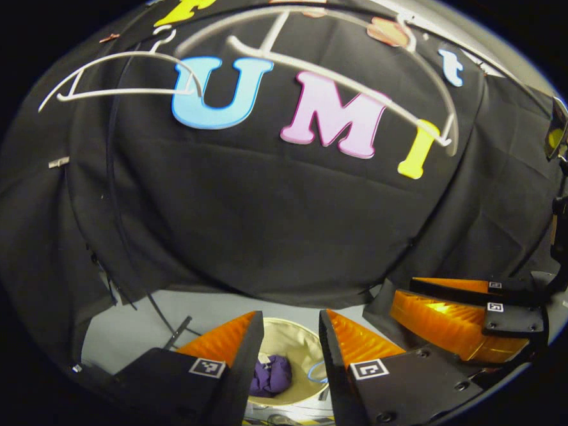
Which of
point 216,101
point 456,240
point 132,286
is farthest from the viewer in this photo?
point 132,286

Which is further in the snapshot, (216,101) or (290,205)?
(290,205)

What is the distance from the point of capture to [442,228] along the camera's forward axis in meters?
0.76

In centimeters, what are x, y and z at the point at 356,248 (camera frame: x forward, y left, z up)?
(86.6, -32.6, -18.1)

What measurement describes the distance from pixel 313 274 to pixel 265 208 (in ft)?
1.51

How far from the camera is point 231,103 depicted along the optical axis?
0.52 metres

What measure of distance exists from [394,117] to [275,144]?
0.44 metres

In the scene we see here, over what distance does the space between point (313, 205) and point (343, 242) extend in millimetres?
250

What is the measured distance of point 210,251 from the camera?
833 millimetres

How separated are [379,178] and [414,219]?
0.33m

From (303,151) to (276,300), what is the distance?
0.87 metres

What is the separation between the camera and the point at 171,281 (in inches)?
40.50

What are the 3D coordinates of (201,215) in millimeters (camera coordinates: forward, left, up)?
(725, 312, -8)

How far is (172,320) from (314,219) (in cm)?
102.7

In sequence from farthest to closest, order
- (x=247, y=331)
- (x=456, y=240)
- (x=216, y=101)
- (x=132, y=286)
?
(x=132, y=286) > (x=456, y=240) > (x=216, y=101) > (x=247, y=331)

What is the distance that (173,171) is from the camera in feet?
2.02

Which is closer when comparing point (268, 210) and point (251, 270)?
point (268, 210)

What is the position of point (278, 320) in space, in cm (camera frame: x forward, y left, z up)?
(53.3, 2.0, -36.5)

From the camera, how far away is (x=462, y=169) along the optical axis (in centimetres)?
66.1

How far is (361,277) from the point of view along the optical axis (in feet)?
3.23

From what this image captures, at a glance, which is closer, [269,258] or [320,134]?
[320,134]

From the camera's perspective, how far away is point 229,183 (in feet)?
2.17

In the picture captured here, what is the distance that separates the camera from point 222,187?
668 millimetres
